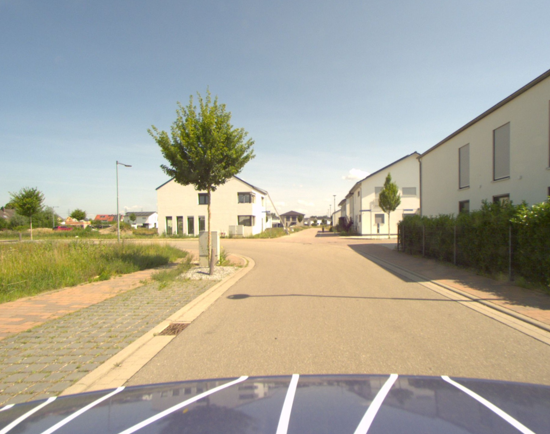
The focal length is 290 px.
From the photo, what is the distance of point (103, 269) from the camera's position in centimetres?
892

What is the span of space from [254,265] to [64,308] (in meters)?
7.39

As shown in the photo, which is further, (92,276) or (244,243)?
(244,243)

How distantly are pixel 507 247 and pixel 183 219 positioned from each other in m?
34.4

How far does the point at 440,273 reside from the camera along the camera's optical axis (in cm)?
846

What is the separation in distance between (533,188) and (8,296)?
14777 mm

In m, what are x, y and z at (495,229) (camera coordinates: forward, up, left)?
(7.12, -0.32, -5.74)

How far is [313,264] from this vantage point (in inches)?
483

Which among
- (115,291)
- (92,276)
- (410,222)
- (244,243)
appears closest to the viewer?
(115,291)

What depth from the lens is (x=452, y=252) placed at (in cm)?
934

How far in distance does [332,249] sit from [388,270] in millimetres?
9474

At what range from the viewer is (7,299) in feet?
21.6

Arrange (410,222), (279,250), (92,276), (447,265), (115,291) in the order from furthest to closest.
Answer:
(279,250)
(410,222)
(447,265)
(92,276)
(115,291)

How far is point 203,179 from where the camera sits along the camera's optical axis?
10.0m

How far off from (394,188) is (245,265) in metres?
19.8

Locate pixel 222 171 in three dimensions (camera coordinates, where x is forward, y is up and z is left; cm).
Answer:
(1036, 157, 176)

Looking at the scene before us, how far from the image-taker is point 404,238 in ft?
45.7

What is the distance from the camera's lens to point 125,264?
10471mm

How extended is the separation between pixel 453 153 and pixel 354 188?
71.3 ft

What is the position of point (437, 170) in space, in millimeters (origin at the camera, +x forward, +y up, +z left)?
(16822, 2780, -9756)

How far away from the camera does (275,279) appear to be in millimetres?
9250

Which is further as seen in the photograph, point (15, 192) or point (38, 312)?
point (15, 192)
